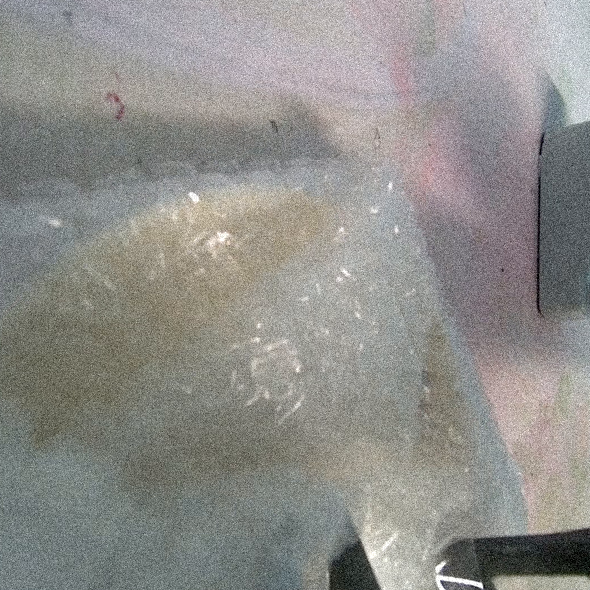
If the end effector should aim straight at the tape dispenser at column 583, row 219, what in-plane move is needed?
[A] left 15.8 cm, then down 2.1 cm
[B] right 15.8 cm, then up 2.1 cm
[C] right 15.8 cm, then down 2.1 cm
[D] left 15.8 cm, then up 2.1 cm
B
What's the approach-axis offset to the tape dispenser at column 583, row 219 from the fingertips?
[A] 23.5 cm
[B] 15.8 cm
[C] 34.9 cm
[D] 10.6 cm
B
